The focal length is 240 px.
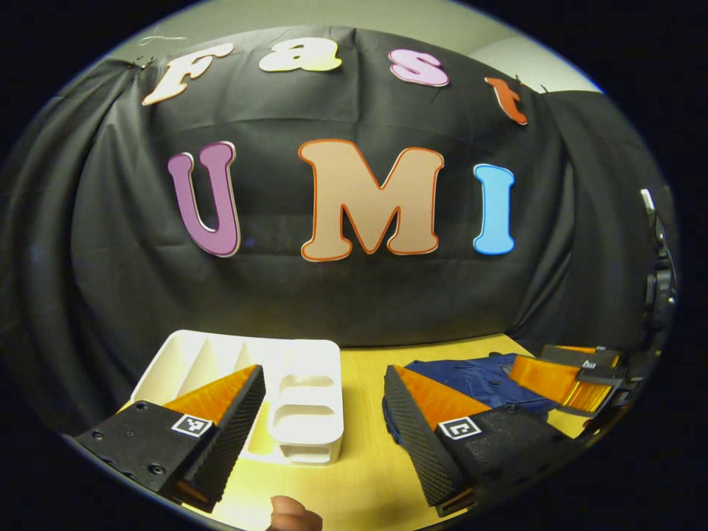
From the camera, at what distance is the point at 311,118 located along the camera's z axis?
42.3 cm

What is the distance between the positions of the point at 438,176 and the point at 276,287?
47.9cm

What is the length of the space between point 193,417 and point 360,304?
494 mm

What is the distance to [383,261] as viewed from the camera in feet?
1.719

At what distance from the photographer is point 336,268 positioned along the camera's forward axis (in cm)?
50.7

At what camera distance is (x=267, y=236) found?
0.463 m

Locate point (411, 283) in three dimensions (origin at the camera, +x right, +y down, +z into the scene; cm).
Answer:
(13.8, 4.8, 55.2)

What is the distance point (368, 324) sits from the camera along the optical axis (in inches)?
22.07

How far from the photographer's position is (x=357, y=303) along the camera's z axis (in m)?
0.540

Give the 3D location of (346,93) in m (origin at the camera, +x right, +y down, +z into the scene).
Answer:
(-0.001, -0.471, 0.425)

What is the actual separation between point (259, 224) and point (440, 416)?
477 mm

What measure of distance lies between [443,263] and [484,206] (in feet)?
0.714

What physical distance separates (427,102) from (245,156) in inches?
19.21

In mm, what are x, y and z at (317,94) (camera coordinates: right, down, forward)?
(-71, -461, 416)

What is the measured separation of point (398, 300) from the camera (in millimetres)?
558

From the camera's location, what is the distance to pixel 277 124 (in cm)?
41.3

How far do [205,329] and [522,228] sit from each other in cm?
97.3

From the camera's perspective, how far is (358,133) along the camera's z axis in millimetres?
443
